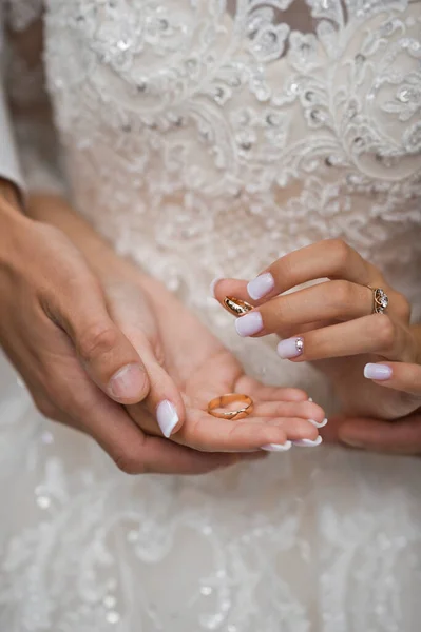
From where the picture was taken, the gold wedding ring seen at (226, 402) is about 18 inches away.
